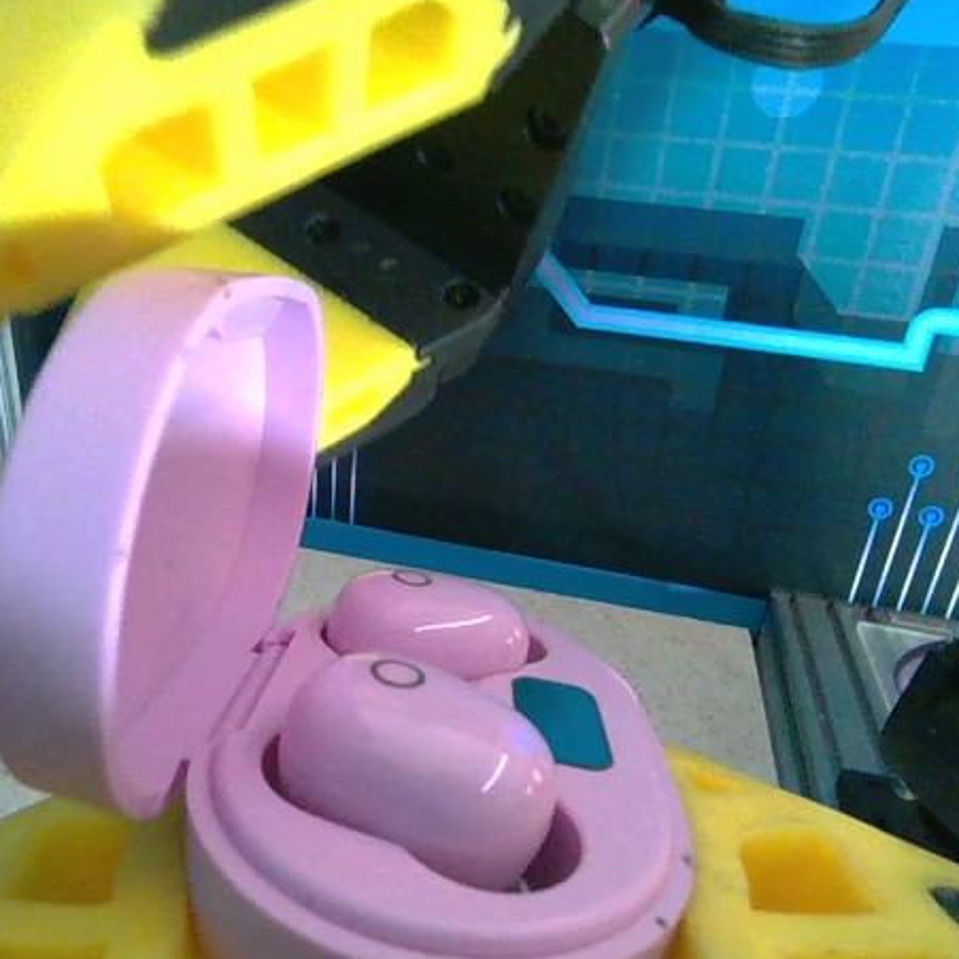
I'm about to grab the earbud at x=398, y=751. How wide is it? 1.1 cm
Depth of the earbud at x=398, y=751 from the viewer? 5.2 cm
Please report the distance between the lens and the pink-lilac charging case. 4.9 cm
How long is the earbud at x=398, y=751 in reality? 1.9 cm
